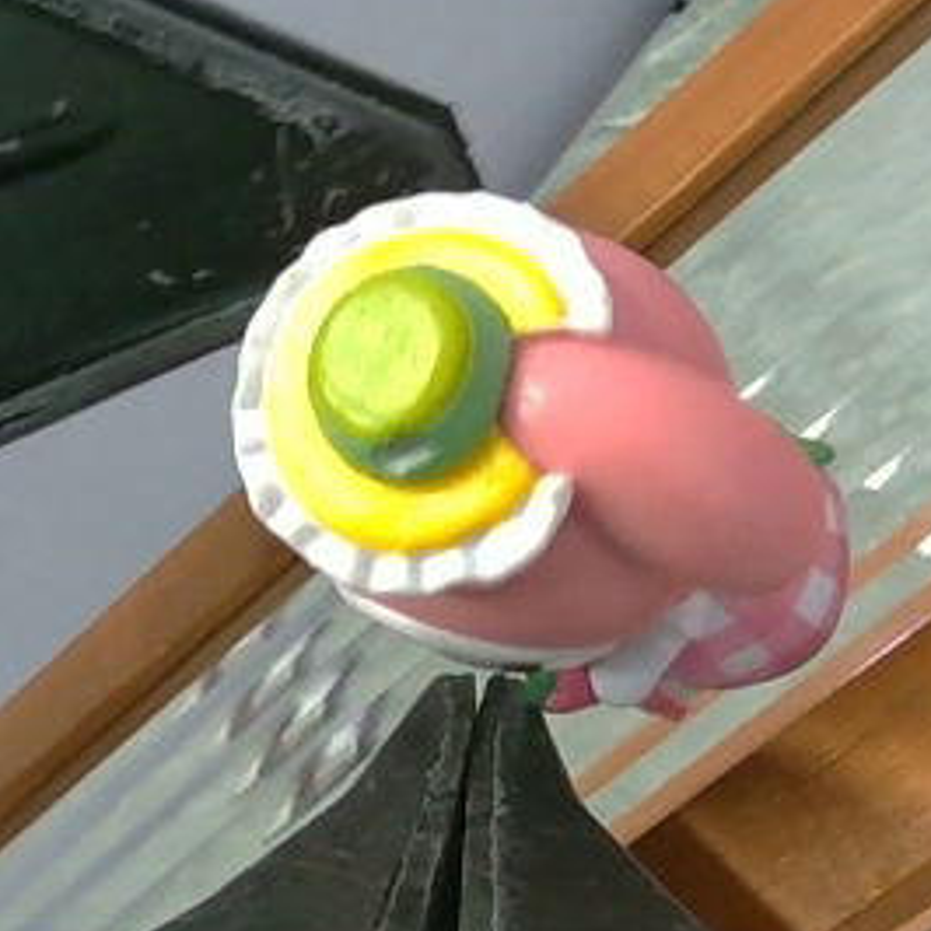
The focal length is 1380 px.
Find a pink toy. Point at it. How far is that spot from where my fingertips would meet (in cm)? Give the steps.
Where the fingertips would meet: at (477, 712), depth ~ 14.9 cm
Pink toy: at (645, 547), depth ~ 10.6 cm
Forward = object depth - fingertip depth = 10.6 - 14.9 = -4.3 cm
Right of the fingertips ~ 1.4 cm
Down from the fingertips ~ -1.8 cm
Total distance = sqrt(forward**2 + right**2 + down**2) = sqrt((-4.3)**2 + 1.4**2 + (-1.8)**2) = 4.9 cm
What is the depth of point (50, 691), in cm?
20.8
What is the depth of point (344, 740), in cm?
56.6
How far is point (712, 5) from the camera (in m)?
0.633
